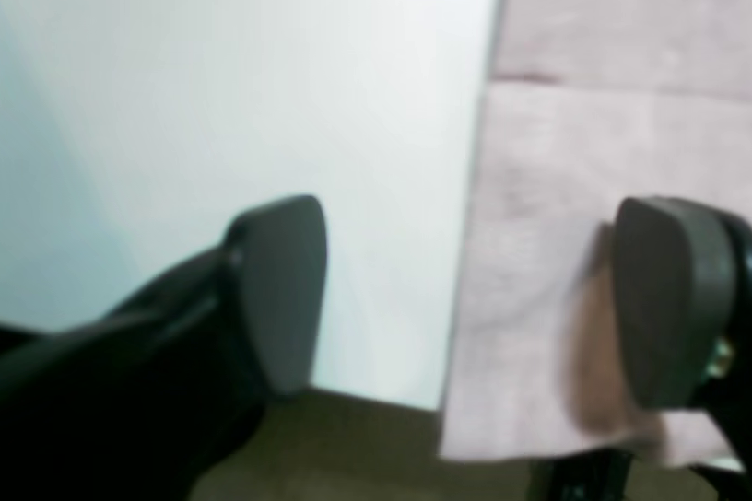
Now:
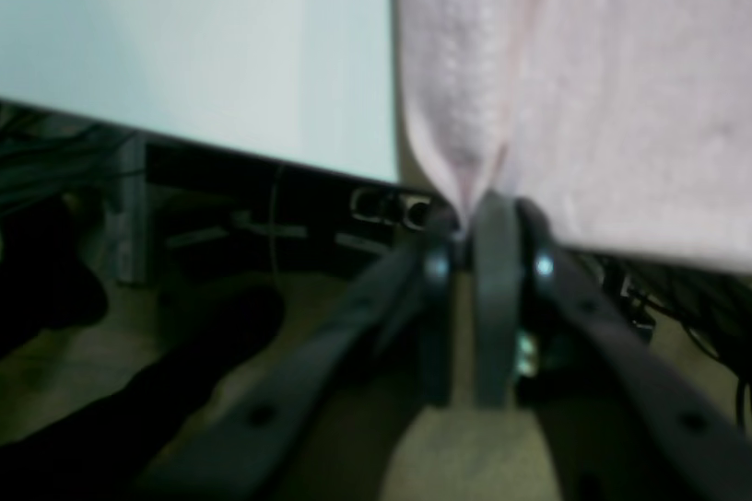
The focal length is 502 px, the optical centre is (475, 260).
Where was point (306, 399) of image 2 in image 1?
on the gripper
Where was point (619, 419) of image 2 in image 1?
on the gripper
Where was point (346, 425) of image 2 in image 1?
on the gripper
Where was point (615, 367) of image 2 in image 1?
on the gripper
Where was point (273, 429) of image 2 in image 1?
on the gripper
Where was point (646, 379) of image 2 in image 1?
on the gripper
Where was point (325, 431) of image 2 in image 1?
on the gripper
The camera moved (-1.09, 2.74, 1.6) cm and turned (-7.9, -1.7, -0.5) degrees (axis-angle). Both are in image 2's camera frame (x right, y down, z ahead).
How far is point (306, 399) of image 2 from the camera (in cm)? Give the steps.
Match in image 1: it moves with the camera, so can't triangulate
Depth: about 6.5 cm
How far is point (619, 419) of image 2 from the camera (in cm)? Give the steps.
Match in image 1: it moves with the camera, so can't triangulate
Depth: about 7.0 cm
